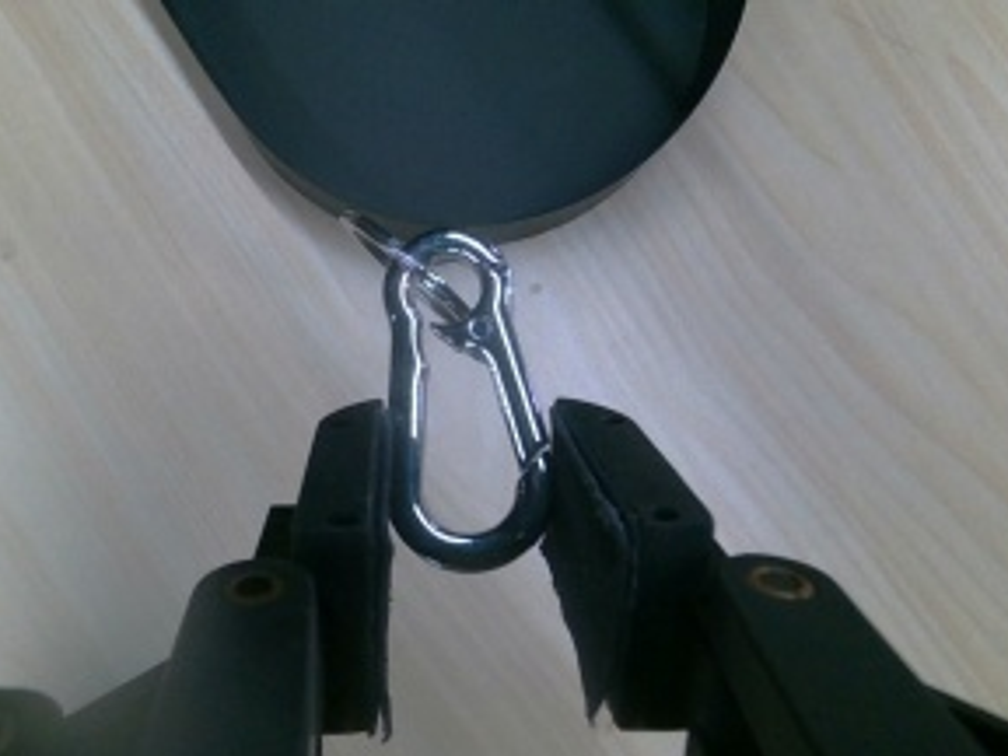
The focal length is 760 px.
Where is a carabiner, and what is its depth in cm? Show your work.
Pixel: (477, 334)
Opposite edges: (389, 403), (529, 398)
Size in pixels = √((529 − 389)² + (403 − 398)²) = 140 px
Actual size ≈ 1.9 cm
Distance from the camera = focal length × actual size ÷ size in pixels = 760 × 1.9 ÷ 140 = 10.3 cm
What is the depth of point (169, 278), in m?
0.23
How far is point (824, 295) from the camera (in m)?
0.23
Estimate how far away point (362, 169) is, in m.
0.23
